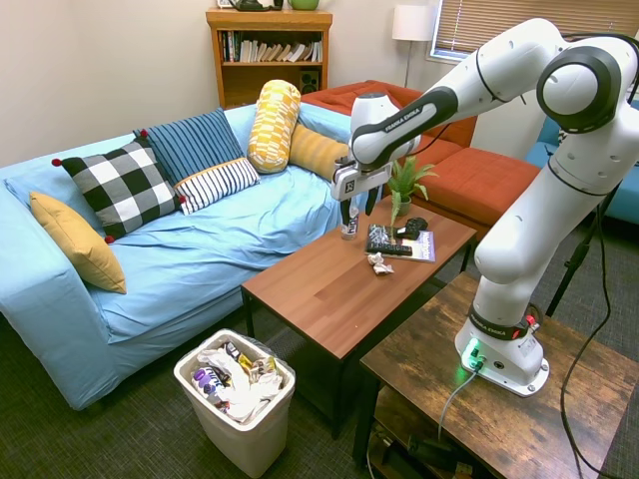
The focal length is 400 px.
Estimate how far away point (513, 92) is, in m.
0.685
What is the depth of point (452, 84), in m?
0.717
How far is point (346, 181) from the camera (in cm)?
99.6
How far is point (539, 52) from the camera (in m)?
0.622
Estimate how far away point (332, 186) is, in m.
1.006
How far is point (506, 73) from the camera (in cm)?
65.7
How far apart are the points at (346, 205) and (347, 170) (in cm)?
9.9
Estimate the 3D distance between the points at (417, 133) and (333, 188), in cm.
29.0
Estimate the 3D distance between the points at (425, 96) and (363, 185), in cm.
34.4
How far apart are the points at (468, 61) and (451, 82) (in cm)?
4.4
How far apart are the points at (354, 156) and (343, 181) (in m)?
0.124
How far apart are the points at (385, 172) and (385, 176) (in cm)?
1.3
